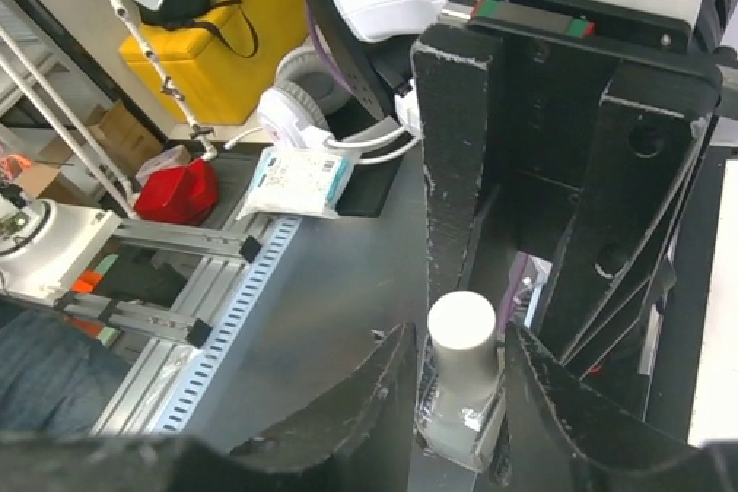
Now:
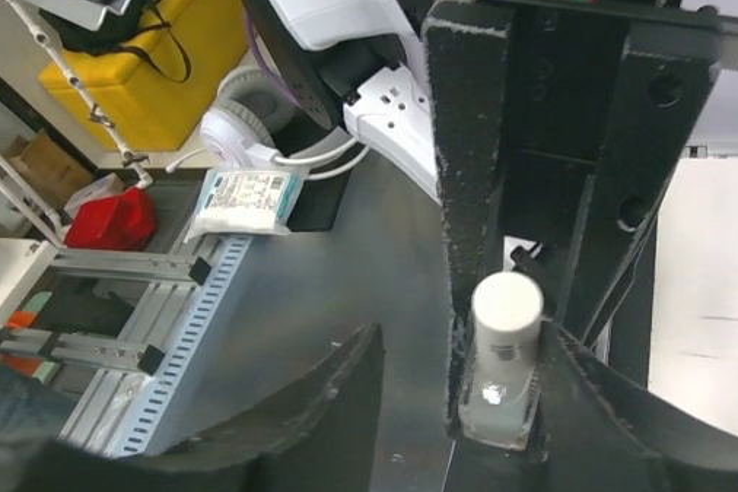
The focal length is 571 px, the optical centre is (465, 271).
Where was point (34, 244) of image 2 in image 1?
[99, 213]
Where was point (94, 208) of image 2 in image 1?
[161, 177]
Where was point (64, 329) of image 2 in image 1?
[122, 296]
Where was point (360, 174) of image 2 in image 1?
[411, 162]
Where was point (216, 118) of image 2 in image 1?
[273, 99]
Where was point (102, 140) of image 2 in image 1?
[173, 112]
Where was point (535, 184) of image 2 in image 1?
moved
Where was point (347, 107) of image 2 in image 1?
[398, 98]
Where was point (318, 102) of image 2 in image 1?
[371, 93]
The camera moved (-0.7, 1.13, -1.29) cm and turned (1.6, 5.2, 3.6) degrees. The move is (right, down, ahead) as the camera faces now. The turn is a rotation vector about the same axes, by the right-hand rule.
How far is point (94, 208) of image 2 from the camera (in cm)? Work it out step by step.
In image 1: (161, 177)
Lens distortion: small
Without the rotation = (161, 177) rotated by (-1.6, -5.2, -3.6) degrees = (87, 210)
Shift in x = 87 - 94 = -7 px, too small to triangulate
Estimated depth ≈ 200.2 cm
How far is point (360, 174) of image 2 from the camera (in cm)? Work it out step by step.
In image 1: (411, 162)
Lens distortion: small
Without the rotation = (411, 162) rotated by (-1.6, -5.2, -3.6) degrees = (352, 182)
Shift in x = 352 - 360 = -8 px, too small to triangulate
Estimated depth ≈ 75.3 cm
